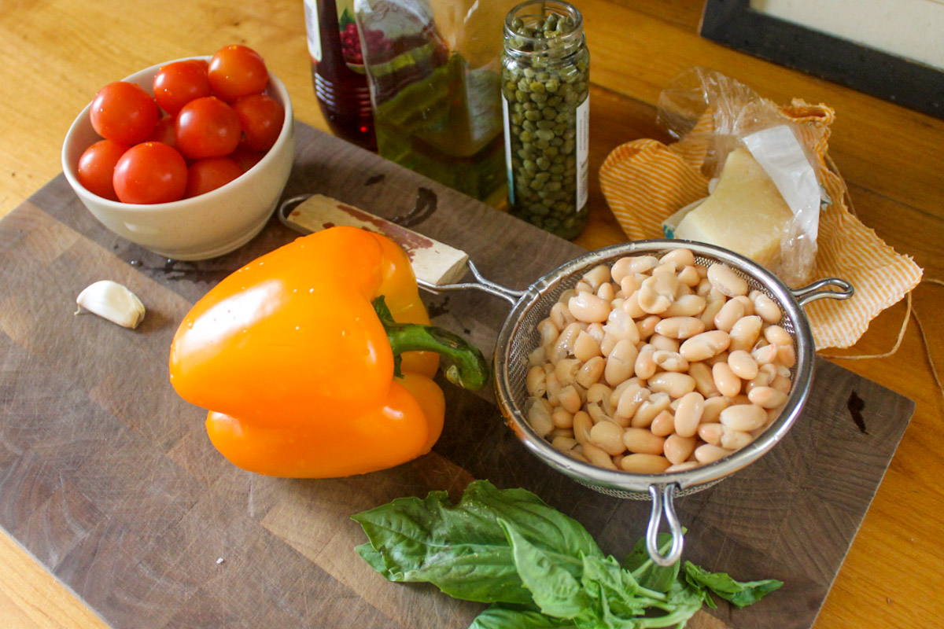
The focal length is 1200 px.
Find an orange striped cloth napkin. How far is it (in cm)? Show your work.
Position in the image: (840, 232)
Opposite edges: (617, 147), (911, 288)
Size in the image = sqrt((911 - 617)^2 + (288 - 147)^2) = 326 px
Actual size ≈ 16.4 cm
Distance = focal length * actual size / size in the image = 1200 * 16.4 / 326 = 60.4 cm
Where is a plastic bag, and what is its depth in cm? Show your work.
Position in the image: (761, 143)
Opposite edges: (688, 70), (815, 264)
Size in the image = sqrt((815 - 688)^2 + (264 - 70)^2) = 232 px
Actual size ≈ 11.8 cm
Distance = focal length * actual size / size in the image = 1200 * 11.8 / 232 = 61.0 cm
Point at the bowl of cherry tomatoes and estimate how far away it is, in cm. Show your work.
Position in the image: (185, 152)
Opposite edges: (75, 193), (291, 113)
Size in the image = sqrt((291 - 75)^2 + (193 - 113)^2) = 230 px
Actual size ≈ 10.9 cm
Distance = focal length * actual size / size in the image = 1200 * 10.9 / 230 = 56.9 cm
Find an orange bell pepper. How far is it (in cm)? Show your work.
Position in the image: (320, 360)
Opposite edges: (170, 365), (481, 354)
Size in the image = sqrt((481 - 170)^2 + (365 - 354)^2) = 311 px
Actual size ≈ 13.0 cm
Distance = focal length * actual size / size in the image = 1200 * 13.0 / 311 = 50.2 cm
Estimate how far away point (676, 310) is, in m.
0.506
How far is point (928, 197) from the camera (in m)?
0.627
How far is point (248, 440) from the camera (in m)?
0.508
